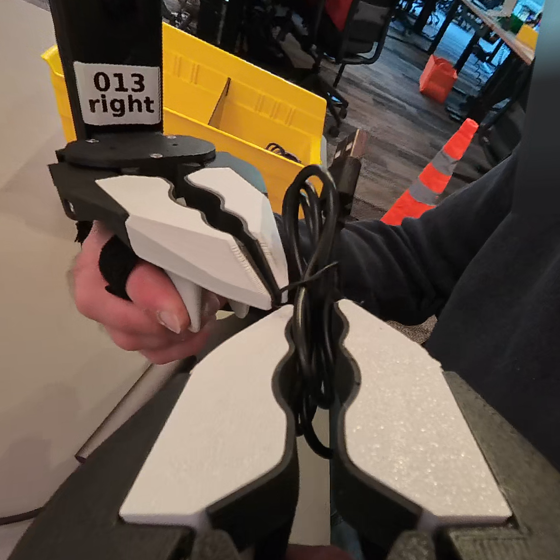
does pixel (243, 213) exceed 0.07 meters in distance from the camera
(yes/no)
yes
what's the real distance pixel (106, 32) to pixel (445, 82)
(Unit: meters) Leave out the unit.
4.772
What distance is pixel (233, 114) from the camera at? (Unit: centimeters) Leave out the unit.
60.9
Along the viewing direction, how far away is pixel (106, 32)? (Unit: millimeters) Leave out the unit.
199
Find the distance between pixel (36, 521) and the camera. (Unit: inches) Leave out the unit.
2.4
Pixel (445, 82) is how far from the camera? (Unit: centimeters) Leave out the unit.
417.6
